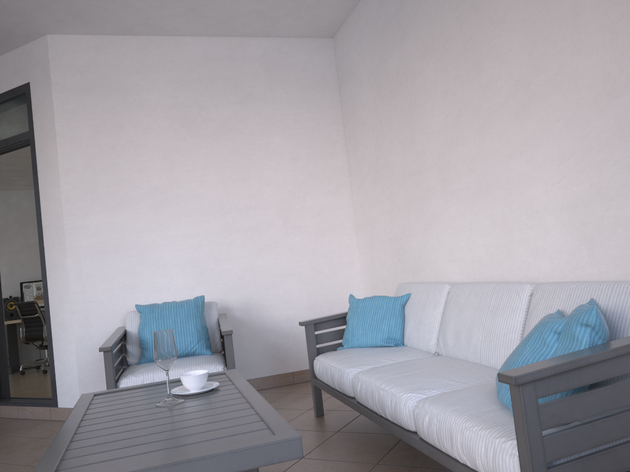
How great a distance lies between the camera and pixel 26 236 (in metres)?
8.35

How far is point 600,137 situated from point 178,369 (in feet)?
8.66

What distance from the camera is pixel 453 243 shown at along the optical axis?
322cm

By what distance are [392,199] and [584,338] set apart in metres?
2.45

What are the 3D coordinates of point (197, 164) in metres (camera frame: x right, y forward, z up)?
(-0.94, 4.36, 0.57)

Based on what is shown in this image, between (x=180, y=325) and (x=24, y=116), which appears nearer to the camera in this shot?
(x=180, y=325)

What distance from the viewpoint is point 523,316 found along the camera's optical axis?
2312 mm

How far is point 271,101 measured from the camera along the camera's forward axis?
180 inches

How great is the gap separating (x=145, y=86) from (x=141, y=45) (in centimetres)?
33

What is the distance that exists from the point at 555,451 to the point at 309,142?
3.54 metres

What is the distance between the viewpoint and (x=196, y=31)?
4355mm

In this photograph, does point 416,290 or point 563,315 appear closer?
point 563,315

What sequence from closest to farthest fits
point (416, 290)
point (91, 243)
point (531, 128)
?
point (531, 128), point (416, 290), point (91, 243)

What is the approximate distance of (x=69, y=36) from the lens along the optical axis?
4165 millimetres

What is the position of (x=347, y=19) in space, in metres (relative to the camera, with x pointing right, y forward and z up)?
(0.27, 4.43, 1.75)

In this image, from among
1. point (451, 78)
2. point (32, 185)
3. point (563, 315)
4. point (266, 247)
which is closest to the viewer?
point (563, 315)

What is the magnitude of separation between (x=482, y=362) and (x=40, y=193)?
136 inches

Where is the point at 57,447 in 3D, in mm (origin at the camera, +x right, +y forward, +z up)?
(-793, 1681, -651)

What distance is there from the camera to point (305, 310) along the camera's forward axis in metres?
4.51

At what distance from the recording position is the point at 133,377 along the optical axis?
3343 mm

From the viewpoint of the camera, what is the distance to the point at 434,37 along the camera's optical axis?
3205mm

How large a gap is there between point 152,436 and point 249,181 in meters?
2.96
